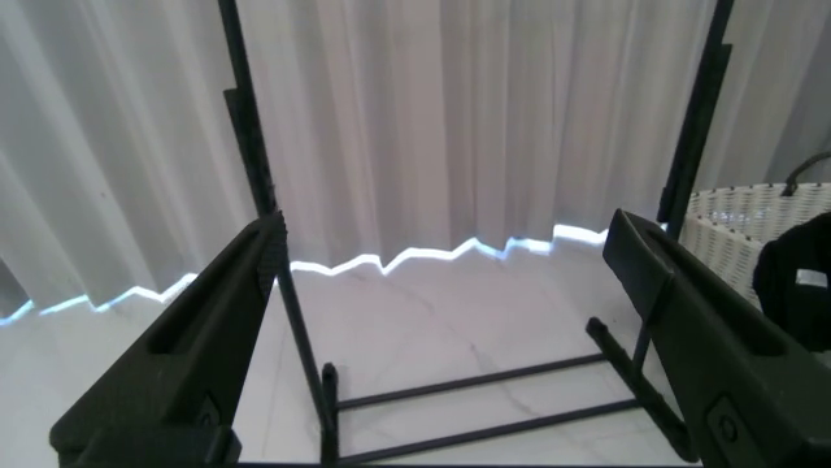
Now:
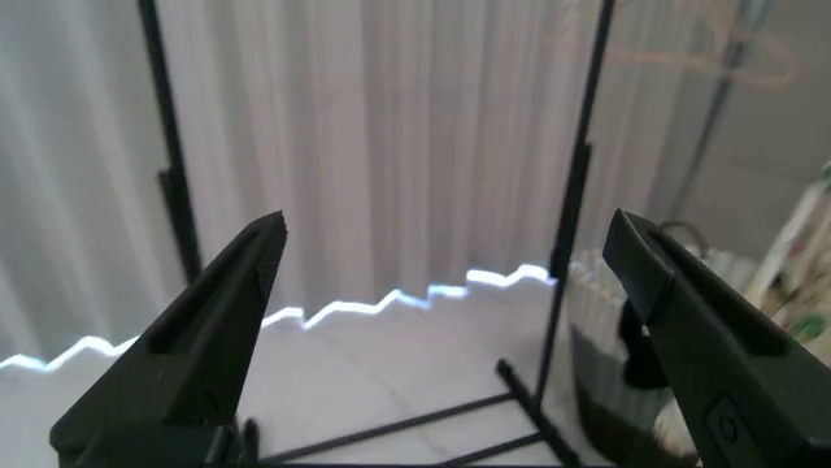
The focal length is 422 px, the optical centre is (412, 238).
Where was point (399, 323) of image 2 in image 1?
[477, 273]
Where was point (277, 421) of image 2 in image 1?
[352, 369]
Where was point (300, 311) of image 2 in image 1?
[376, 257]
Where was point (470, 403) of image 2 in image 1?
[557, 362]
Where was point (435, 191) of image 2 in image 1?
[520, 134]
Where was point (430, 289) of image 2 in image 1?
[511, 240]
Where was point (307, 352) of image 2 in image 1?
[383, 302]
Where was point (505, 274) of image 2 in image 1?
[598, 230]
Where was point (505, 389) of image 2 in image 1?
[597, 350]
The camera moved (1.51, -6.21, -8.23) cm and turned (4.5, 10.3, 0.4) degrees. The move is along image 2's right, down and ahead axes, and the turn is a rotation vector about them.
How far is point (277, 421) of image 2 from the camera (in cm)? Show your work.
In image 1: (352, 369)
Lens distortion: small
Without the rotation = (352, 369) rotated by (-4.5, -10.3, -0.4) degrees = (270, 414)
Disparity in x = 270 − 277 = -7 px, too small to triangulate
Depth by eye ≈ 112.5 cm
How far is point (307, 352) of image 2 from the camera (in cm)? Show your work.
In image 1: (383, 302)
Lens distortion: small
Without the rotation = (383, 302) rotated by (-4.5, -10.3, -0.4) degrees = (304, 339)
Disparity in y = 339 − 352 = -13 px
Pixels from centre = 339 − 238 = 101 px
Depth = (focal length × move down − pixels from centre × move ahead) / disparity = (422 × (-6.21) − 101 × (-8.23)) / (-13) = (-2620.62 − (-831.23)) / (-13) = -1789.39 / (-13) = 137.6 cm
